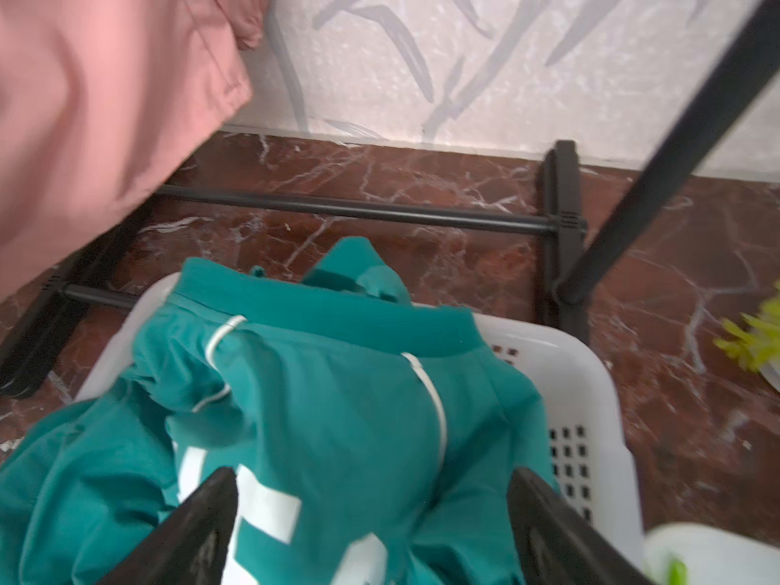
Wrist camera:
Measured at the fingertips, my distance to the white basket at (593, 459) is 159 mm.
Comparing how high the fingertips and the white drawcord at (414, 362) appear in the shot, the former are lower.
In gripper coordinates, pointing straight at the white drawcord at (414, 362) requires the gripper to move down.
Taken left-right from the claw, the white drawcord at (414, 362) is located 24 mm right.
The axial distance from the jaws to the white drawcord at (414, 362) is 84 mm.
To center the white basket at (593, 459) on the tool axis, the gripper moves 125 mm right and 73 mm down.
